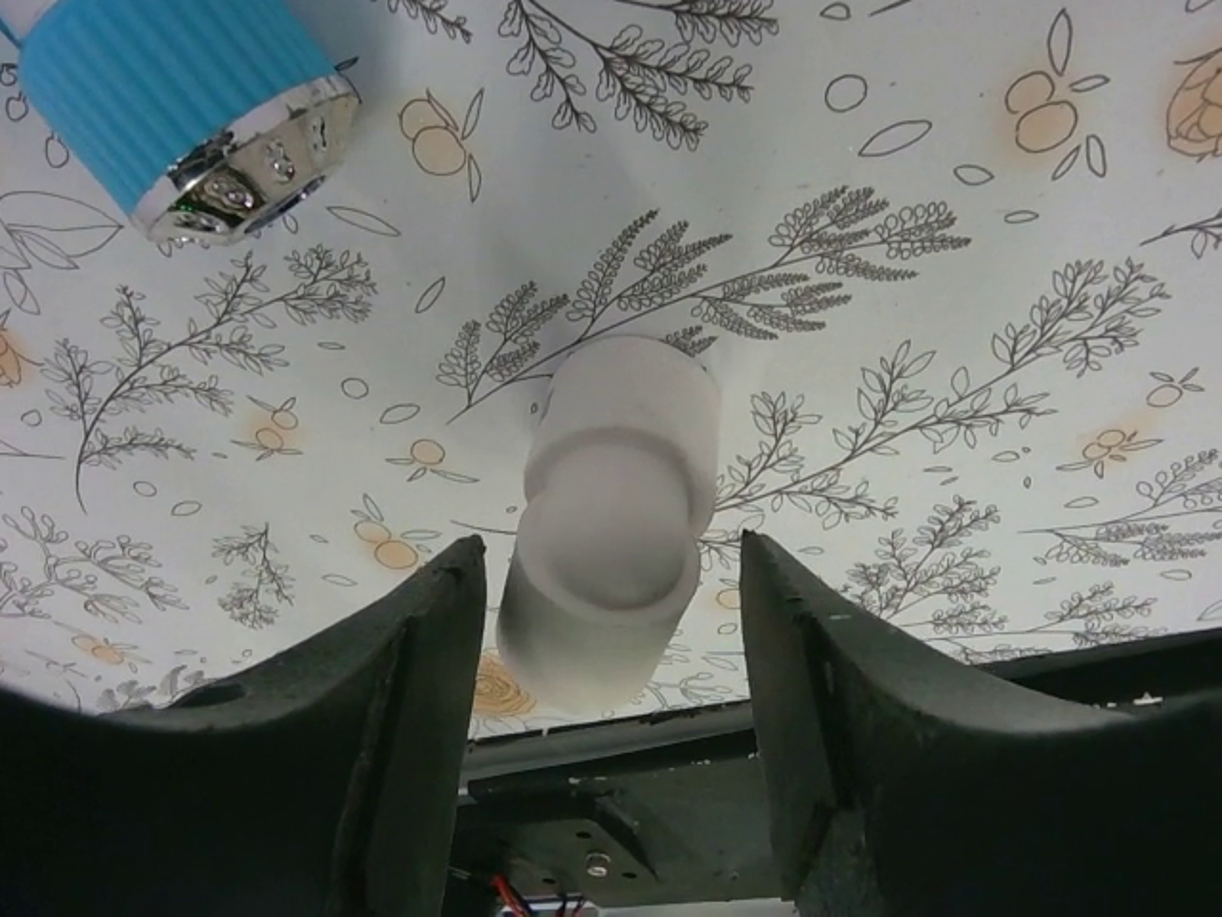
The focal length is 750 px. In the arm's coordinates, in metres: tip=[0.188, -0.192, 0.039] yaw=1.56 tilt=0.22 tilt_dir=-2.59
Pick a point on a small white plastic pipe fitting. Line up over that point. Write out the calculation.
Small white plastic pipe fitting: at (611, 505)
Spot straight below the gripper: (612, 559)
Offset right in the image ≈ 0.002 m
Offset up in the image ≈ 0.026 m
Image right, in the arm's axes = (cos(yaw), sin(yaw)) = (cos(1.56), sin(1.56)) = (0.011, 1.000)
Image up, in the arm's axes = (-sin(yaw), cos(yaw)) = (-1.000, 0.011)
Move = offset right * image right + offset up * image up = 0.002 * (0.011, 1.000) + 0.026 * (-1.000, 0.011) = (-0.026, 0.002) m
Target = tip + move = (0.188, -0.192) + (-0.026, 0.002) = (0.162, -0.190) m
Length of the move = sqrt((-0.026)^2 + 0.002^2) = 0.026 m
Already lined up (within 0.02 m)? 0.026 >= 0.02, so no
